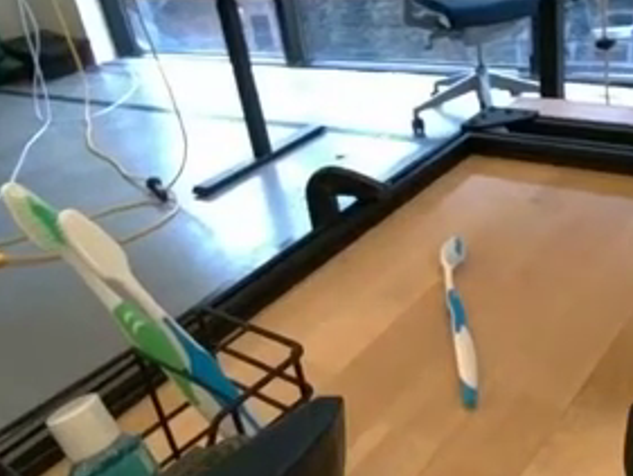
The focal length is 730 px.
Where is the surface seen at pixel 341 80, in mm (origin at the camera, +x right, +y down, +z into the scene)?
(158, -892, 4265)

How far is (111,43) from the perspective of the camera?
528.4 cm

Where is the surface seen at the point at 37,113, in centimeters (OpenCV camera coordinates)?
(-161.6, -71.6, 462.0)

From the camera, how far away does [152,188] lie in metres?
3.258

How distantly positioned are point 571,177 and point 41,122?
4235 millimetres

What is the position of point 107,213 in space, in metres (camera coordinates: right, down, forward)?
(-0.830, -0.093, 3.105)

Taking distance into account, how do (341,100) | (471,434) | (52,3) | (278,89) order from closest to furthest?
1. (471,434)
2. (341,100)
3. (278,89)
4. (52,3)

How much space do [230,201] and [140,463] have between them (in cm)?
269.4

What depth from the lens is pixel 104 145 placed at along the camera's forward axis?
3.888 metres

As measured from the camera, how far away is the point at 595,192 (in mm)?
618

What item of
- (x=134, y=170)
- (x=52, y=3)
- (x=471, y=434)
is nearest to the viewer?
(x=471, y=434)

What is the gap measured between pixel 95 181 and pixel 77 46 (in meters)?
2.121

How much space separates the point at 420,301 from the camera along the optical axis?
0.519 m

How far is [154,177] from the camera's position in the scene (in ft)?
11.103

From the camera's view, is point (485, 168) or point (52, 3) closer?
point (485, 168)

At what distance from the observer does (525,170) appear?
687 mm

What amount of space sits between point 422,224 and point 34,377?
5.749 ft

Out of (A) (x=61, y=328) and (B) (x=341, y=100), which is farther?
(B) (x=341, y=100)

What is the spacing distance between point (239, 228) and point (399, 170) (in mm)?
2095

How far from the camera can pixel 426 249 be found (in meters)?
0.586

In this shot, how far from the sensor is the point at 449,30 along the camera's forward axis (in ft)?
9.994

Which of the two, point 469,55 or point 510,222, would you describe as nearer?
point 510,222

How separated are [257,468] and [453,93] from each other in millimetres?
3492
